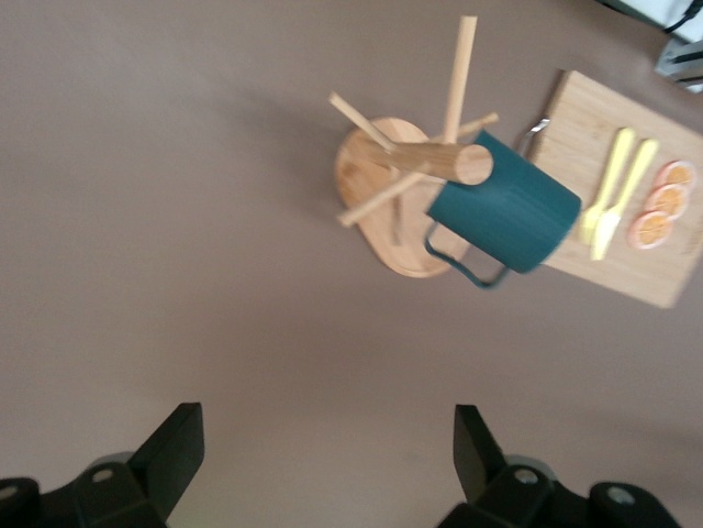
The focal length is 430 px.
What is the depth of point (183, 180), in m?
0.502
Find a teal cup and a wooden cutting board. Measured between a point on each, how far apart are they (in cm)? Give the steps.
Teal cup: at (516, 215), depth ≈ 30.0 cm
Wooden cutting board: at (587, 112), depth ≈ 54.8 cm
Gap across the image ≈ 24.9 cm
Depth gap = 54.8 − 30.0 = 24.8 cm
Straight-line distance = √(gap across the image² + depth gap²) = √(24.9² + 24.8²) = 35.1 cm
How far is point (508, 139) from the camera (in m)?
0.557
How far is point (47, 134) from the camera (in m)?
0.464
